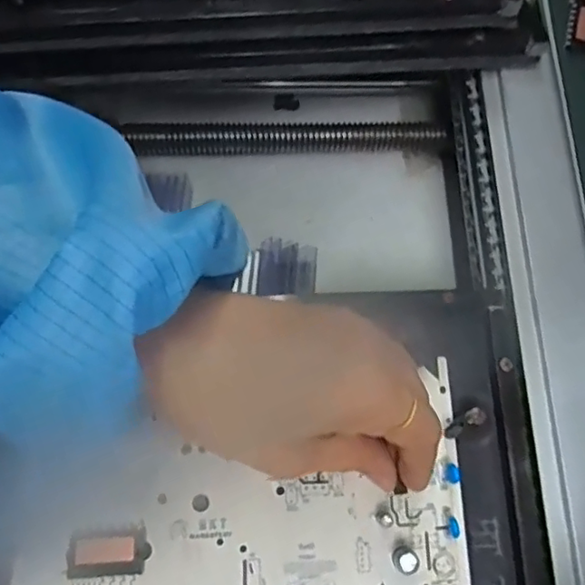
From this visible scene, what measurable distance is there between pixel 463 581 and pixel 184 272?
0.646 ft

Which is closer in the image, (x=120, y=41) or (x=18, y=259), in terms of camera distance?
(x=18, y=259)

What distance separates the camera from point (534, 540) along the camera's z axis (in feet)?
0.887

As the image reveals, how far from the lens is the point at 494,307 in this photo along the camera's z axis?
291 millimetres

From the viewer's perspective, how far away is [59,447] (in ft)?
0.739

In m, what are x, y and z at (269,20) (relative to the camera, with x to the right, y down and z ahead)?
(-0.012, -0.144, 0.306)

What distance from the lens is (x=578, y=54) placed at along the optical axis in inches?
13.44

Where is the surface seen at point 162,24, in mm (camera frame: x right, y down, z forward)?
(-68, -140, 305)

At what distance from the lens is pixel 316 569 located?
0.268 m

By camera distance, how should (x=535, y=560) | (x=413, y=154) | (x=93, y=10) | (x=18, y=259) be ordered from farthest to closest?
(x=413, y=154) → (x=93, y=10) → (x=535, y=560) → (x=18, y=259)

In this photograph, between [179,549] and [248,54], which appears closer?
[179,549]

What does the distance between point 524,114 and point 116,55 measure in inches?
9.20

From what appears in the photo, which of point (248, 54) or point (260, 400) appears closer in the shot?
point (260, 400)

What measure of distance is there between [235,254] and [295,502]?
125mm

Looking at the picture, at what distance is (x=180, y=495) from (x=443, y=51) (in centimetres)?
27.7

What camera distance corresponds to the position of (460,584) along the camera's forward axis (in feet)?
0.869

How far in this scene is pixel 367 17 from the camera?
308mm

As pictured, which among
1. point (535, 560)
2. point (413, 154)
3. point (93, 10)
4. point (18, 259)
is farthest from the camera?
point (413, 154)

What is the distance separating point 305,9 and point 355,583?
286 mm

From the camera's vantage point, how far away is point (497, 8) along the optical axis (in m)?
0.309

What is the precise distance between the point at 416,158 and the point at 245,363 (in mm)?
300

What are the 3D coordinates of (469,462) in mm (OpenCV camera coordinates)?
(86, 82, 278)

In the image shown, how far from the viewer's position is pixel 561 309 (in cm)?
29.4
